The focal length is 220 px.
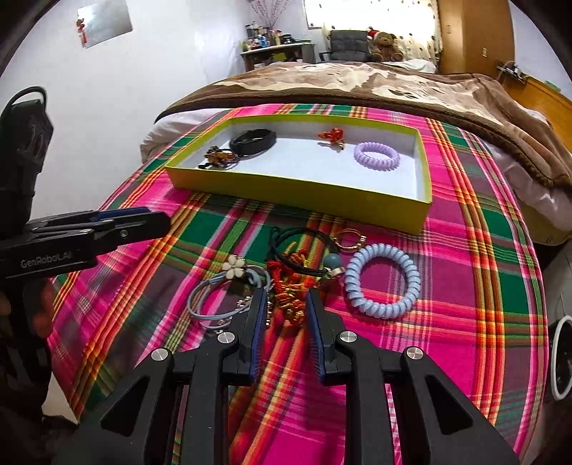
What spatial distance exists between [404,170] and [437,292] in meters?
0.143

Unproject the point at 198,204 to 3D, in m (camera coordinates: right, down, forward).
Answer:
(-0.090, -0.038, 0.219)

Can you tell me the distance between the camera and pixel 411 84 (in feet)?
2.572

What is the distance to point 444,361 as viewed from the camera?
0.091 meters

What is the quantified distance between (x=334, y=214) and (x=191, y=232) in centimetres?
13.0

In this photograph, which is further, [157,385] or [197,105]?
[197,105]

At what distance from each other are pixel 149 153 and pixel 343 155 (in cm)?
82.0

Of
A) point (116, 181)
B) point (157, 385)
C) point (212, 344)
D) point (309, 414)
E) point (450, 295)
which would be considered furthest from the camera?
point (116, 181)

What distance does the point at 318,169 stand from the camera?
0.730 ft

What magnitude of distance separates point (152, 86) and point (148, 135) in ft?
3.024

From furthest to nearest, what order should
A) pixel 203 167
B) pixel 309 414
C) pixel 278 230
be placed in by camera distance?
1. pixel 203 167
2. pixel 278 230
3. pixel 309 414

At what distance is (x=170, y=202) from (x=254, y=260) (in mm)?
145

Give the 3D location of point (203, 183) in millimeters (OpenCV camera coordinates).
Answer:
(-86, -60, 216)

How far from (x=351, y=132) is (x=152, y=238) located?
0.253 metres

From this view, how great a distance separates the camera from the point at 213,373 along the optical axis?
5.6 centimetres

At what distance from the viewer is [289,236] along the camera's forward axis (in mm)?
171

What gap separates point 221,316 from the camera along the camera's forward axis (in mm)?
126

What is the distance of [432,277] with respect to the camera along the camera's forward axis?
129mm

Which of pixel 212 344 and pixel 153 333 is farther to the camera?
pixel 153 333

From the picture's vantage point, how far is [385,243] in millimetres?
153

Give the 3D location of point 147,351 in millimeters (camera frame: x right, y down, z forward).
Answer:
(-98, 80, 121)

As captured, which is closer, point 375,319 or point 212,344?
point 212,344

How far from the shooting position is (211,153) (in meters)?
0.242
